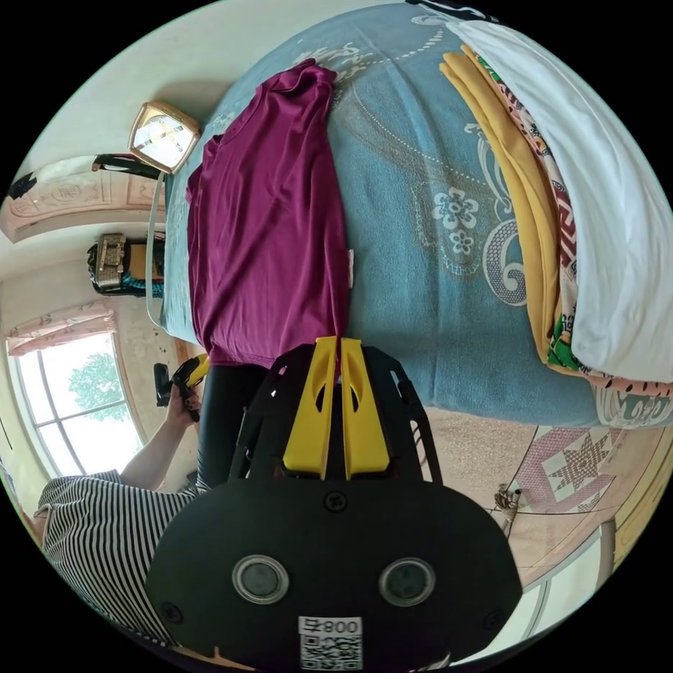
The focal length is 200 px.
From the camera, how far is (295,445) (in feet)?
0.20

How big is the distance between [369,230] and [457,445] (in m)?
0.90

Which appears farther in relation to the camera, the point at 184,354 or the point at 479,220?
the point at 184,354

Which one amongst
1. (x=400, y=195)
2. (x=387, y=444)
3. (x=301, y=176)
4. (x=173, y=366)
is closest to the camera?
(x=387, y=444)

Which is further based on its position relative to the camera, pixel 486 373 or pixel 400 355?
pixel 400 355

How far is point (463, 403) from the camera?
15.7cm

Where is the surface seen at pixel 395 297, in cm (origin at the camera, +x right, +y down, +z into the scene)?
(5.4, -3.6, 18.0)

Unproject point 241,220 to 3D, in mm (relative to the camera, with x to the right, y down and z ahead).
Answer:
(-157, -196, 289)

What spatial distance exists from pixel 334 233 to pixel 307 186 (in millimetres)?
83

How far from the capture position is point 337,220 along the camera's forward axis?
20.0 cm

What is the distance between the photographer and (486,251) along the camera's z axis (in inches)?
5.18

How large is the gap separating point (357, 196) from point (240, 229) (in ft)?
0.69

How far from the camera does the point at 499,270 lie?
127 millimetres

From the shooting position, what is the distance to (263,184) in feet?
0.85

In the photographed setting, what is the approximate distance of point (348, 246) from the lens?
0.20 m

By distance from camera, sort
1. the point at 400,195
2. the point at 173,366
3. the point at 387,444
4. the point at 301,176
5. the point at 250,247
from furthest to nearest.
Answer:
the point at 173,366 > the point at 250,247 > the point at 301,176 > the point at 400,195 > the point at 387,444

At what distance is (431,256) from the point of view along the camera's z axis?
0.16 metres

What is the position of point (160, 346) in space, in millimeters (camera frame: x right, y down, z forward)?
(-2713, 118, 2442)

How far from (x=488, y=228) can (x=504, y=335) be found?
0.290ft

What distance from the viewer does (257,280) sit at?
0.28 m

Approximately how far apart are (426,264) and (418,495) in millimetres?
168

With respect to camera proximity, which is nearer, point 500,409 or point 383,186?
point 500,409

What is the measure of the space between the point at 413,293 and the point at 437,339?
0.04 meters
